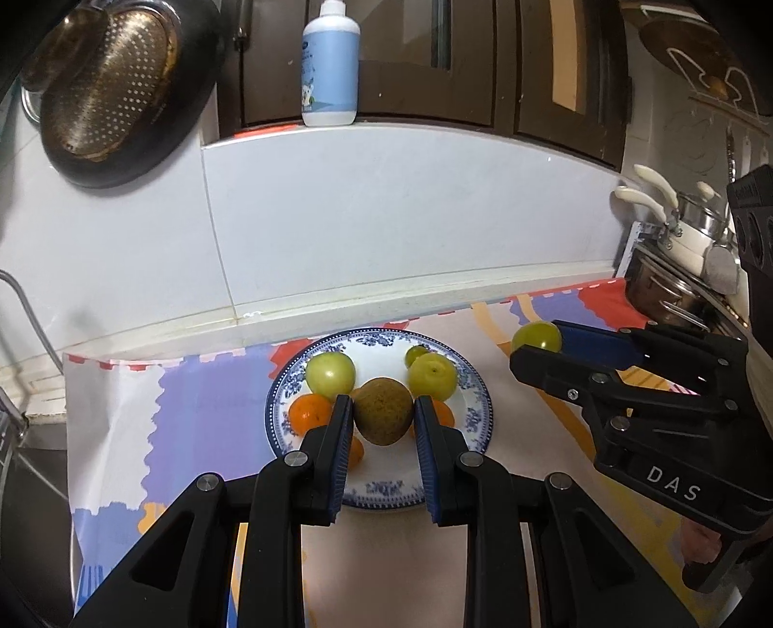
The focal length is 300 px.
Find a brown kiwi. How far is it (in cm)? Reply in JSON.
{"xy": [384, 411], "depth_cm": 11.1}
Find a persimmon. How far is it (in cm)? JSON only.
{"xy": [310, 414], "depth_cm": 23.7}
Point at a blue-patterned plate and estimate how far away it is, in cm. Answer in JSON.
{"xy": [476, 411], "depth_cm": 27.1}
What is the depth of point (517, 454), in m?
0.239
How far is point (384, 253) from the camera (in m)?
0.343
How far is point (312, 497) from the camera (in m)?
0.068
